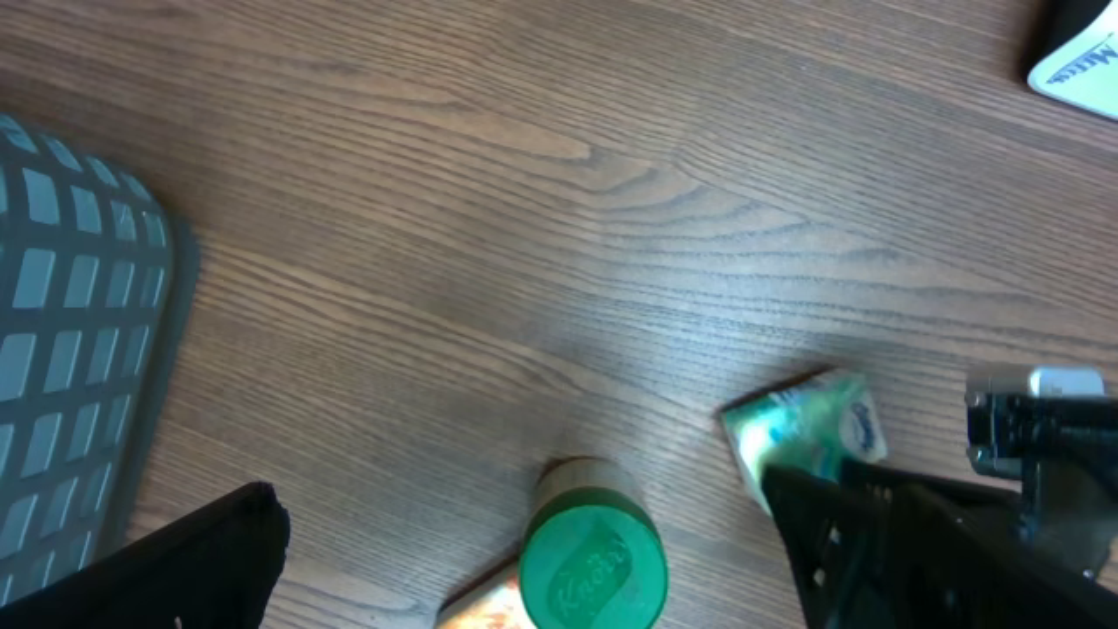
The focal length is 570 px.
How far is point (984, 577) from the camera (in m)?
0.064
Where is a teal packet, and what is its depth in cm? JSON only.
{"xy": [800, 427], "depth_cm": 29.8}
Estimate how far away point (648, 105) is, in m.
0.328
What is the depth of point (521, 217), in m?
0.329
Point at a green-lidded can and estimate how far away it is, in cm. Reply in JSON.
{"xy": [591, 558], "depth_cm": 24.3}
